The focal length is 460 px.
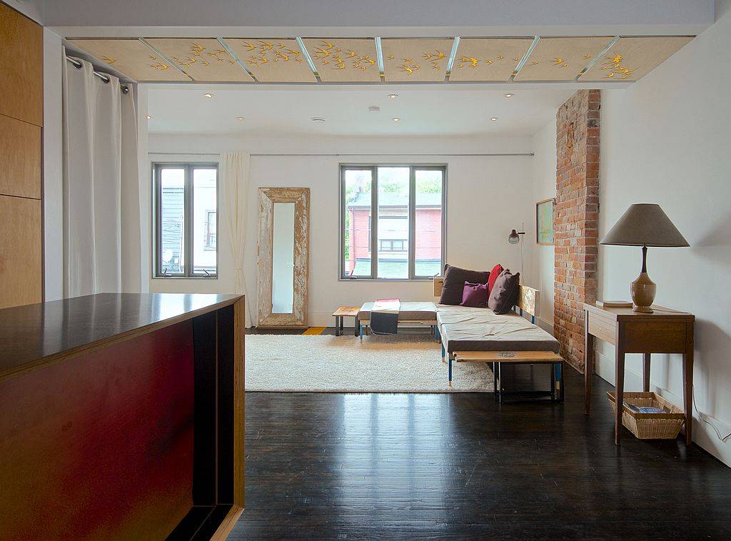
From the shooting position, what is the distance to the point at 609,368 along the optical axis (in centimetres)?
399

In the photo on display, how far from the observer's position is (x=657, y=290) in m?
3.32

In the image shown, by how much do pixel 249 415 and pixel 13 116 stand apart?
7.56 ft

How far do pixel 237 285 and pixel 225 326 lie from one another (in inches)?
200

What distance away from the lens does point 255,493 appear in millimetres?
2250

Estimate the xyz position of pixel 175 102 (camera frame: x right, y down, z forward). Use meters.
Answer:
(-2.10, -1.86, 5.11)

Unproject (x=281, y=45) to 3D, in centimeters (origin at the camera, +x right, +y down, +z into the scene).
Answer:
(-53, -142, 292)

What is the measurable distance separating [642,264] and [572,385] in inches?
55.9

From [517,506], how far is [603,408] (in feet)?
5.47

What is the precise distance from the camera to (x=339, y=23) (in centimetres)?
271

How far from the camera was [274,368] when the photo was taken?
4.46 meters

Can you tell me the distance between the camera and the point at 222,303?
1.74 metres

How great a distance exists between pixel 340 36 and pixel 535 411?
2877 mm

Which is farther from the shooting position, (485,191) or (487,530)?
(485,191)

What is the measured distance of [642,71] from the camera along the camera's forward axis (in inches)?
131

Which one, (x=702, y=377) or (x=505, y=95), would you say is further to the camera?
(x=505, y=95)

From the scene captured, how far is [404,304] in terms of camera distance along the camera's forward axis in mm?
6277

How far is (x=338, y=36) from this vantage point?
280 centimetres

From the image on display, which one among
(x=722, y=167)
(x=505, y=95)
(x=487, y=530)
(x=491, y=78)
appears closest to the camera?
(x=487, y=530)

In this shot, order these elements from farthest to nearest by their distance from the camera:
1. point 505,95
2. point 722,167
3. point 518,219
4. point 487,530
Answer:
1. point 518,219
2. point 505,95
3. point 722,167
4. point 487,530

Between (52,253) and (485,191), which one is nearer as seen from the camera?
(52,253)

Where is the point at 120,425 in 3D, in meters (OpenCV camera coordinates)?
(-0.74, 0.47, 1.40)

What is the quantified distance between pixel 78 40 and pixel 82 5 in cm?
24
